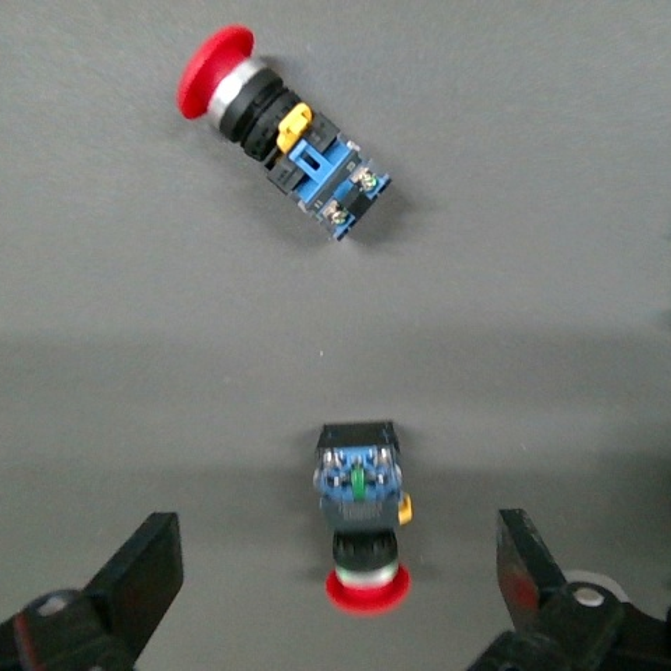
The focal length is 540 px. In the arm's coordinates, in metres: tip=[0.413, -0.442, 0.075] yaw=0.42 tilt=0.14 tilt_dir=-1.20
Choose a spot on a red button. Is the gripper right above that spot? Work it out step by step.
Red button: at (362, 515)
Going straight down, the gripper lands at: (350, 461)
Gap right in the image ≈ 0.004 m
Gap up in the image ≈ -0.024 m
Image right, in the arm's axes = (cos(yaw), sin(yaw)) = (cos(0.42), sin(0.42)) = (0.913, 0.408)
Image up, in the arm's axes = (-sin(yaw), cos(yaw)) = (-0.408, 0.913)
Move = gap right × image right + gap up × image up = 0.004 × (0.913, 0.408) + (-0.024) × (-0.408, 0.913) = (0.013, -0.020) m
New position = tip + move = (0.413, -0.442) + (0.013, -0.020) = (0.426, -0.462) m
Distance to move = √(0.013² + (-0.020)²) = 0.024 m
Lined up (within 0.02 m)? 0.024 ≥ 0.02, so no
